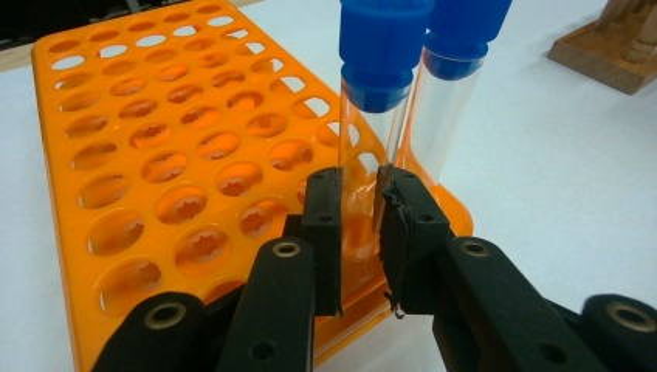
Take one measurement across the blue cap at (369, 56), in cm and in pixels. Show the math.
Actual size ≈ 1.3 cm
Edge pixels: (341, 56), (419, 56)
Apparent size = 419 - 341 = 78 px
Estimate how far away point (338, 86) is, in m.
0.252
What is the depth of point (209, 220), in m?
0.117
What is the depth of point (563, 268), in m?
0.155
